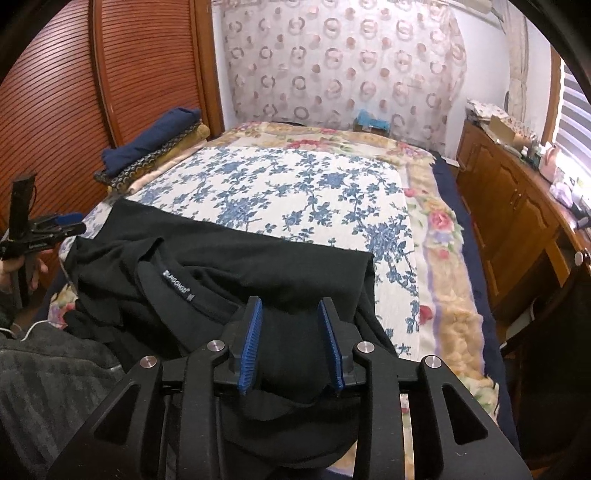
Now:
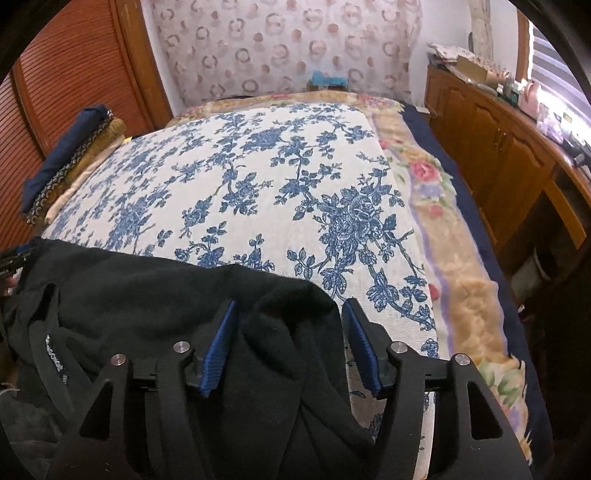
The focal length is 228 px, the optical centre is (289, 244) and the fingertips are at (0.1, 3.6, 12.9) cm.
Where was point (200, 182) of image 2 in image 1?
[292, 199]
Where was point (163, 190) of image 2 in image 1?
[263, 197]
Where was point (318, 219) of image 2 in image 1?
[365, 236]
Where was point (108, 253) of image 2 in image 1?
[223, 228]
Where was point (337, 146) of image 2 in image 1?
[379, 196]
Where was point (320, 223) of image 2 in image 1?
[365, 238]
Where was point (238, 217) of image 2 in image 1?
[320, 226]
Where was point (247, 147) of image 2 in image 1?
[321, 183]
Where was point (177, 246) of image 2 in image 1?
[282, 234]
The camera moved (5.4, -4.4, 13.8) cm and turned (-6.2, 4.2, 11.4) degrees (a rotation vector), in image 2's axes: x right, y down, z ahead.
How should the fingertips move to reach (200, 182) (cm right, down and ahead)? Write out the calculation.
Same point in image 1: (292, 199)
Lens distortion: too large to triangulate
Depth ≈ 22.5 cm
Right of the camera ≈ -9.5 cm
Down from the camera ≈ -6.7 cm
Offset = (right, down, depth) - fingertips = (-9.5, -6.7, 22.5) - (0.1, 3.6, 12.9) = (-9.6, -10.3, 9.6) cm
Between the fingers? no
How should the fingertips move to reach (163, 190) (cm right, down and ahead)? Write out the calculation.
Same point in image 1: (263, 197)
Lens distortion: too large to triangulate
Depth ≈ 22.9 cm
Right of the camera ≈ -14.5 cm
Down from the camera ≈ -6.3 cm
Offset = (right, down, depth) - fingertips = (-14.5, -6.3, 22.9) - (0.1, 3.6, 12.9) = (-14.6, -9.9, 10.0) cm
Between the fingers? no
